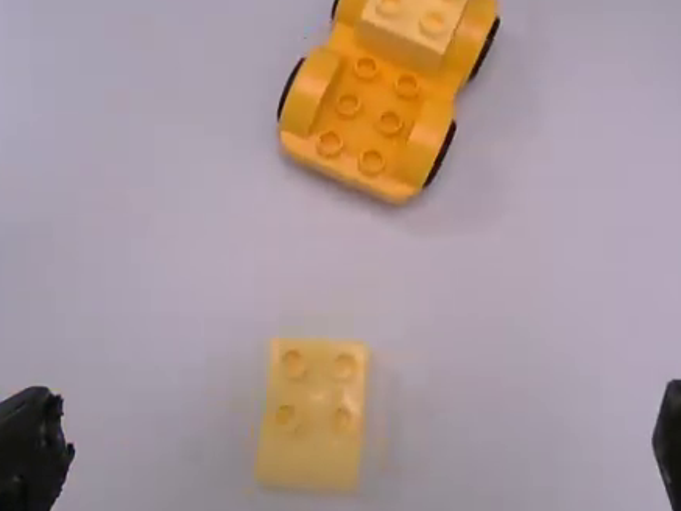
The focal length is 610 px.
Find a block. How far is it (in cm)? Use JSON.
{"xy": [317, 376], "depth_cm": 19.3}
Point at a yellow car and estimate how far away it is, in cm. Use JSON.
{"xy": [365, 109], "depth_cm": 21.8}
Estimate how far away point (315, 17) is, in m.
0.25
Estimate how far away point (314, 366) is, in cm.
19.4
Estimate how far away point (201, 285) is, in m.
0.22
